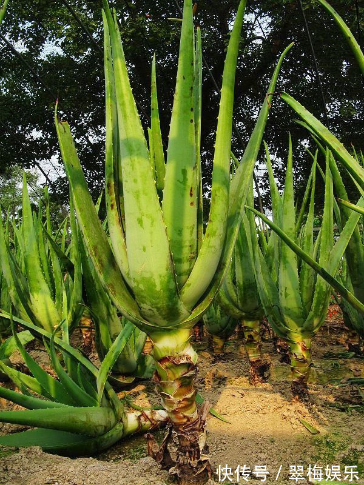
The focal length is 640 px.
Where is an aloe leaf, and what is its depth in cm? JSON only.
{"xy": [142, 205], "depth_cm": 107.0}
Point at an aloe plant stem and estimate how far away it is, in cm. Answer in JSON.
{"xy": [179, 404], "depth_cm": 110.8}
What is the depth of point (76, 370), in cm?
131.7
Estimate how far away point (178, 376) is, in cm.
111.1
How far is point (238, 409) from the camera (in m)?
1.517
